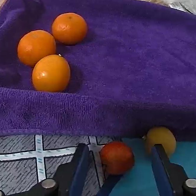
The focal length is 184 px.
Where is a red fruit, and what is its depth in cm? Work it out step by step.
Location: (117, 157)
Edges: (101, 161), (133, 154)
Span in the image = √((133 - 101)² + (161 - 154)²) = 33 px
Physical span ≈ 2.2 cm
Depth = focal length × physical span / span in the image = 184 × 2.2 / 33 = 12.3 cm
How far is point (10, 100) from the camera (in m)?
0.10
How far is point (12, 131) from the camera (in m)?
0.12
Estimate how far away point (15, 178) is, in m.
0.10
